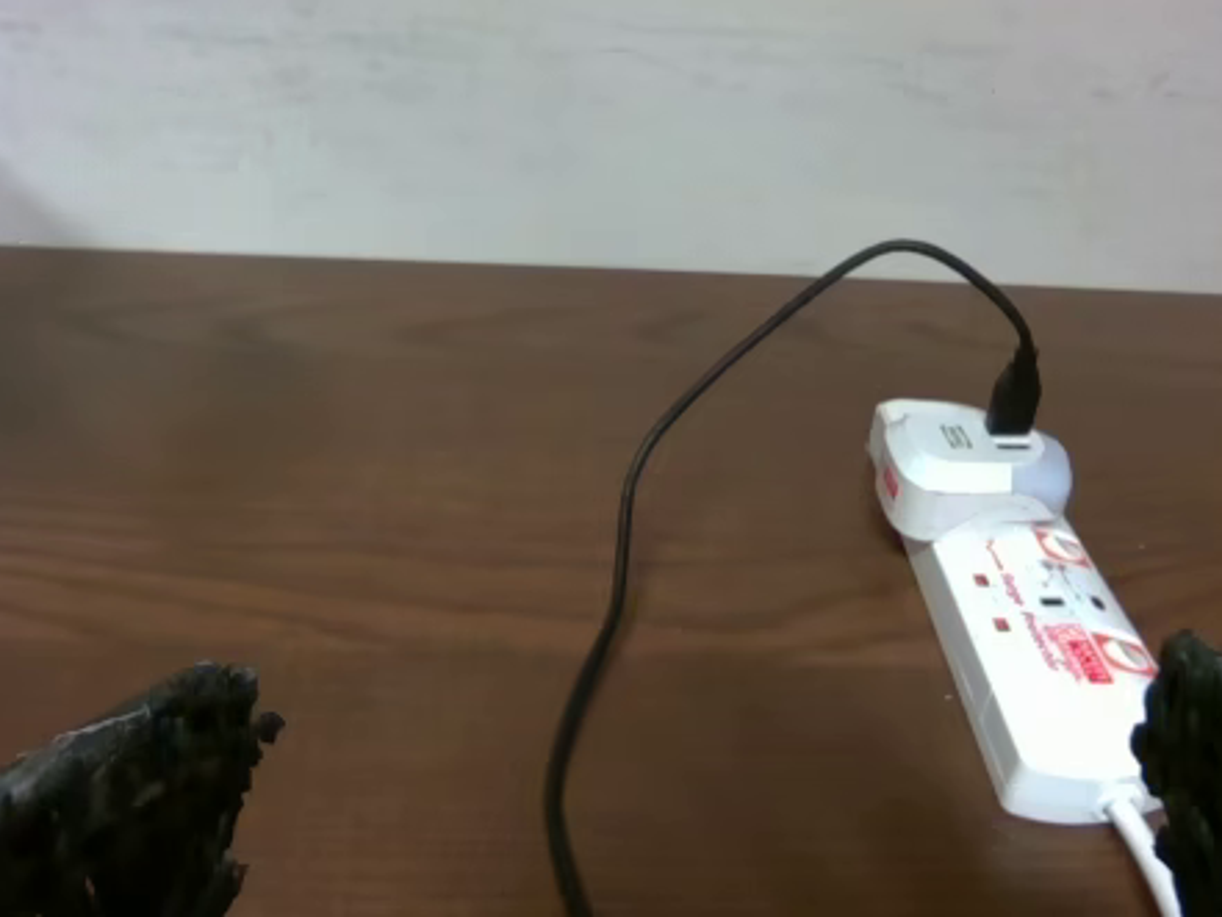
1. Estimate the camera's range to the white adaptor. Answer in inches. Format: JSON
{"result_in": 11.4}
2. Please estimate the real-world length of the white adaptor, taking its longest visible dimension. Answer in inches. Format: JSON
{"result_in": 6.4}
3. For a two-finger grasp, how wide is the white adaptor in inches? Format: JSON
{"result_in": 2.5}
